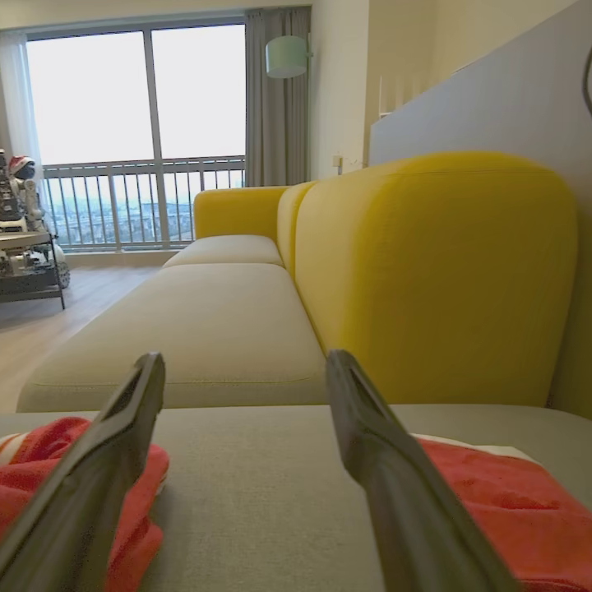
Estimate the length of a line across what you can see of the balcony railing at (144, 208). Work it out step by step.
True span ≈ 84.3 cm
Endpoints: (142, 161), (146, 248)
Span in pixels = √((146 - 142)² + (248 - 161)²) = 87 px
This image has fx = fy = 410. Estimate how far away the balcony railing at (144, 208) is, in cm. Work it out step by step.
Depth = focal length × true span / span in pixels = 410 × 84.3 / 87 = 397.3 cm
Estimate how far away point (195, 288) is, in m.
1.219
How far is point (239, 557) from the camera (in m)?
0.276
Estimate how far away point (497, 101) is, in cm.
74.9
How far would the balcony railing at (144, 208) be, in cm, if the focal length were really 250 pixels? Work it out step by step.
Depth = focal length × true span / span in pixels = 250 × 84.3 / 87 = 242.2 cm
